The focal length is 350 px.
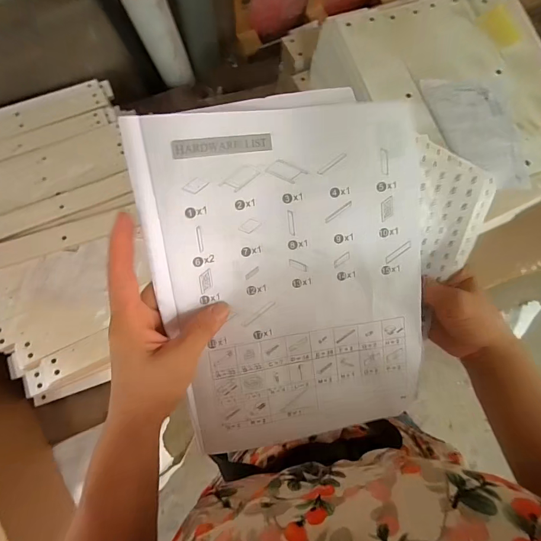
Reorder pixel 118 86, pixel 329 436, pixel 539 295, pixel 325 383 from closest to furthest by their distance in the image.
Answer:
pixel 325 383
pixel 329 436
pixel 539 295
pixel 118 86

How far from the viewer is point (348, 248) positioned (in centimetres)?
28.8

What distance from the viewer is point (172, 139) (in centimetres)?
23.3

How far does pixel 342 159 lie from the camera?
0.27m

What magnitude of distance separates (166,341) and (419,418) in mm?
1273

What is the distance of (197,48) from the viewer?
5.336 ft

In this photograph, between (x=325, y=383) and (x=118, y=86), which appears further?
(x=118, y=86)

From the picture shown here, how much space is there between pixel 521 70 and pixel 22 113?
1561 mm

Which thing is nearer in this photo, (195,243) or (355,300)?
(195,243)

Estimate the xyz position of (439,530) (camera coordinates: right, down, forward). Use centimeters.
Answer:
(9.0, 13.8, 18.6)

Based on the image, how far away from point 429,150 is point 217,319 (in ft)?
0.74

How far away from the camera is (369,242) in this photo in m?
0.29

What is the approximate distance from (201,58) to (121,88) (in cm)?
41.9

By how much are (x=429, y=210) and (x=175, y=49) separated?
5.164 ft

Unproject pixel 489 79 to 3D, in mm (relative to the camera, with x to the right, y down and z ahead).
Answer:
(545, -475, 844)

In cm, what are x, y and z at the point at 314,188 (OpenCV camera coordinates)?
(3.5, -6.6, 27.5)

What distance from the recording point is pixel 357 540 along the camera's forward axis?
0.19 metres

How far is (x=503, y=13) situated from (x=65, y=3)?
63.47 inches

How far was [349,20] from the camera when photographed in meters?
0.90

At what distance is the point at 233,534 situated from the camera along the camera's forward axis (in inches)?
8.21

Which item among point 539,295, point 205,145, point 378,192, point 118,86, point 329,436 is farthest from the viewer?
point 118,86

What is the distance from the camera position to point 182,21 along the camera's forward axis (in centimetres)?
149.6

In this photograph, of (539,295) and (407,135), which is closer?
(407,135)
